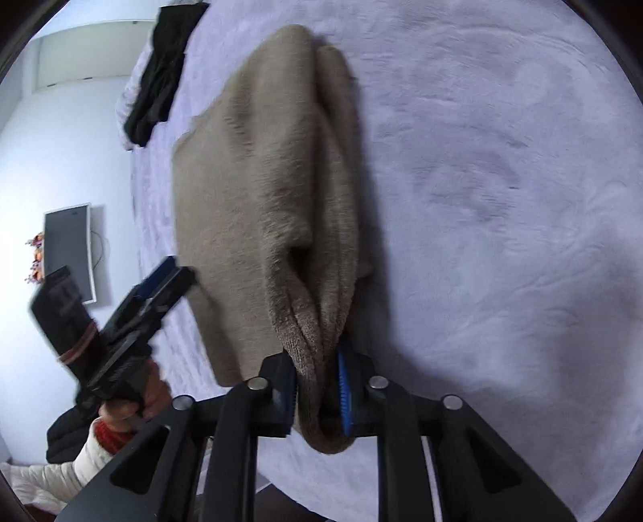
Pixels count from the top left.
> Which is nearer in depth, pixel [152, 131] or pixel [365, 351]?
pixel [365, 351]
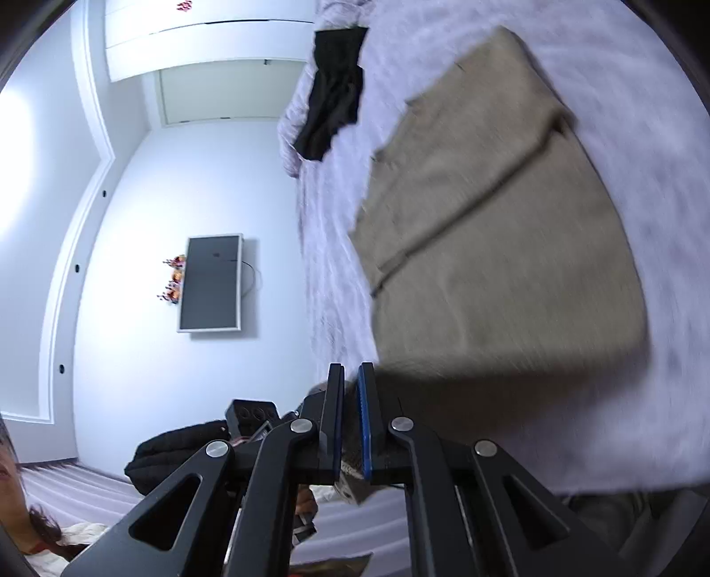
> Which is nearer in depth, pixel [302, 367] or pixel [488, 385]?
pixel [488, 385]
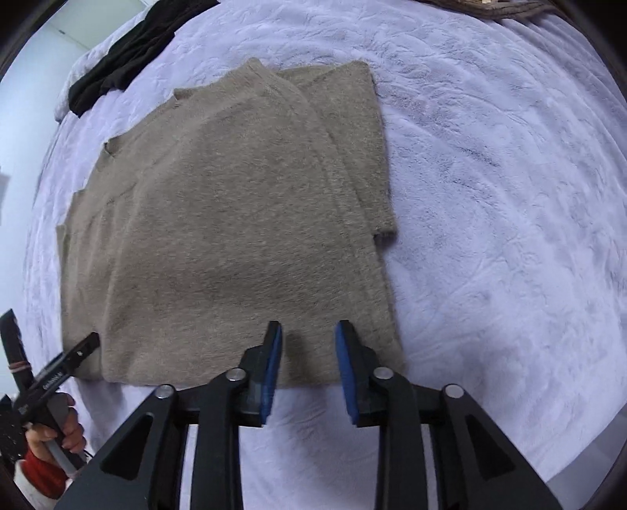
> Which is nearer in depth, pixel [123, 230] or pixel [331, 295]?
pixel [331, 295]
